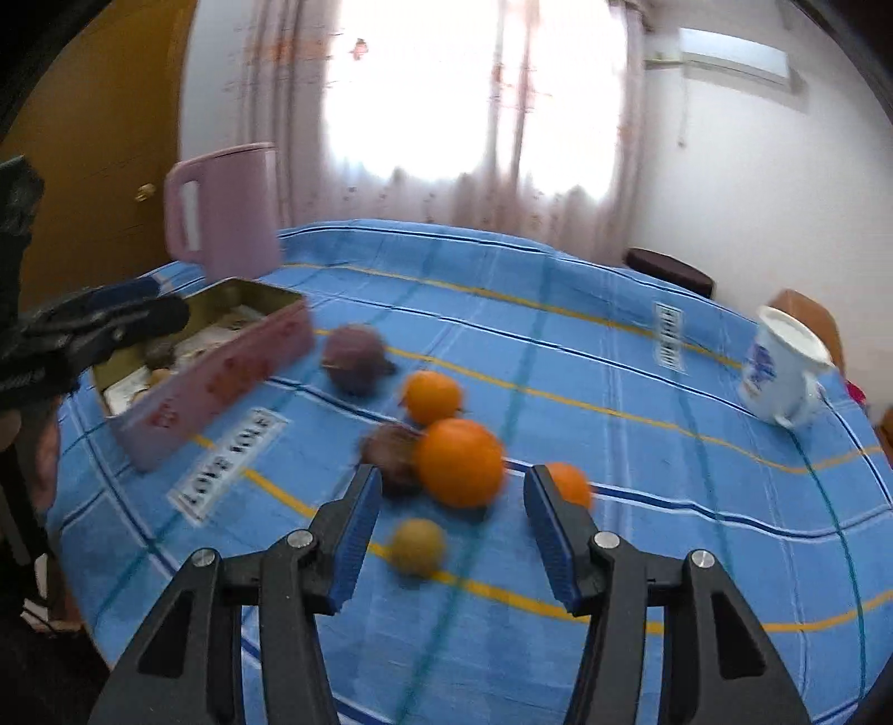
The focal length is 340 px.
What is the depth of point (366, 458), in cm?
16.5
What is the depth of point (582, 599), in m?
0.060
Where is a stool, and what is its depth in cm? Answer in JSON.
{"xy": [665, 267], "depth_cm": 158.2}
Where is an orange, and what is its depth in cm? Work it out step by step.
Position in the image: (457, 454)
Edges: (459, 419), (459, 507)
Size in pixels = 507 - 419 = 88 px
Actual size ≈ 4.4 cm
Depth = focal length · actual size / size in pixels = 340 · 4.4 / 88 = 17.0 cm
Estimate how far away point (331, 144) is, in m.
0.874
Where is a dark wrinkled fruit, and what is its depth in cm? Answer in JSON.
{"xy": [355, 361], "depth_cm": 21.7}
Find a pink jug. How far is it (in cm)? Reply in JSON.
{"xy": [237, 179], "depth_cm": 35.6}
